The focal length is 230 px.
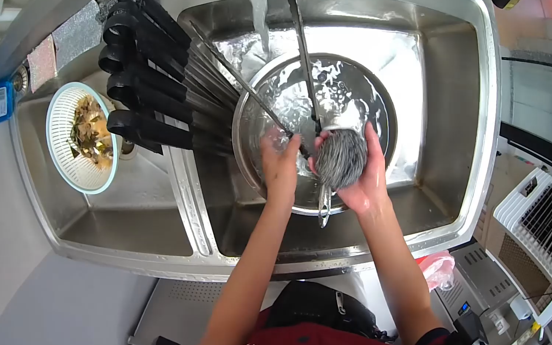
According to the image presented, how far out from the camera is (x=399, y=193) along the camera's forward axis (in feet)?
1.822

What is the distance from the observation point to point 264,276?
0.305 metres

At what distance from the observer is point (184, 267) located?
0.402 metres

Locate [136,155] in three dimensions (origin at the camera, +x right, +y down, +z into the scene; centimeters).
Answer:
(-37.1, -4.4, 52.1)

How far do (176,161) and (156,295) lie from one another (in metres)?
0.962

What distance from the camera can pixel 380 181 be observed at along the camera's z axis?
284 mm

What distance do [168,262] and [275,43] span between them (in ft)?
1.646

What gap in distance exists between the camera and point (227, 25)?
393 mm

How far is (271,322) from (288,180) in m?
0.236

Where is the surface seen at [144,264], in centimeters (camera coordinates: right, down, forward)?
(-28.2, 20.0, 40.0)

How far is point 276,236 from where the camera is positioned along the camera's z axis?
0.317 meters

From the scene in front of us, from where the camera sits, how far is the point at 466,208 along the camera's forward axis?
1.176 ft

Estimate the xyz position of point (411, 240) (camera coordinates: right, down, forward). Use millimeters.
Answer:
(271, 137, 381)

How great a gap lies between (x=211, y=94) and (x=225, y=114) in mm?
54

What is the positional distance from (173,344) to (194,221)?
0.208 m

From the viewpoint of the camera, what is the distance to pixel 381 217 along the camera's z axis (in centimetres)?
28.7

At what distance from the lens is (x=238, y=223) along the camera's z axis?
0.503m

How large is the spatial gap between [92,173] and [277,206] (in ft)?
1.839
